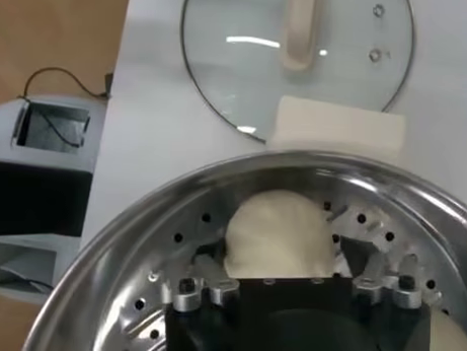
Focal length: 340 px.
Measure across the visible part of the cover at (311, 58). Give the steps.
Actual span ≈ 27.1 cm
Opposite edges: (184, 58), (411, 58)
Span in the image = 411 - 184 = 227 px
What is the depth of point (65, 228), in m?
0.843
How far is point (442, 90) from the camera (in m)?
0.397
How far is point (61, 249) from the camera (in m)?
0.854
